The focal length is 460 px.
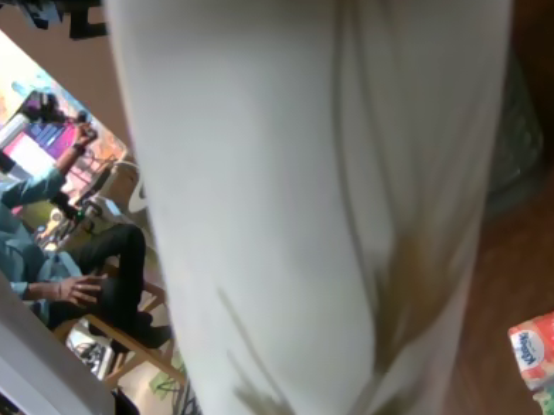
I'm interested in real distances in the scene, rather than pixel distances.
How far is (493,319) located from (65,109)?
7.510 feet

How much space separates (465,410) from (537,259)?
16.4 cm

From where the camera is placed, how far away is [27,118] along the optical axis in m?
2.290

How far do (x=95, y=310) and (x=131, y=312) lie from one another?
0.404 feet

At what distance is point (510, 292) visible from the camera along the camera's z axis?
432 millimetres

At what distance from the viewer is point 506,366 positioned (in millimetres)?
388

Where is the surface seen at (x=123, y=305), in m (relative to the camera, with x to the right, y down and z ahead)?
(-0.549, 0.355, 1.703)

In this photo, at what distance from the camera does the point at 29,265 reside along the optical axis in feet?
5.459

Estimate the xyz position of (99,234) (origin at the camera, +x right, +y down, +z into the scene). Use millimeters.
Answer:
(-676, 105, 1824)

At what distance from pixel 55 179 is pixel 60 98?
44.2 centimetres

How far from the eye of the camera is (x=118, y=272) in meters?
1.746

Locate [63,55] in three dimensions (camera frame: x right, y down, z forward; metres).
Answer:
(-0.340, -0.242, 0.766)

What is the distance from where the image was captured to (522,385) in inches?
14.51

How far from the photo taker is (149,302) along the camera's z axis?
1931 mm

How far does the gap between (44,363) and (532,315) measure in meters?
0.447

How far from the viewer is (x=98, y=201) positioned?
6.767ft

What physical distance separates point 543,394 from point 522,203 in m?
0.229

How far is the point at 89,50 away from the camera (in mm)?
761
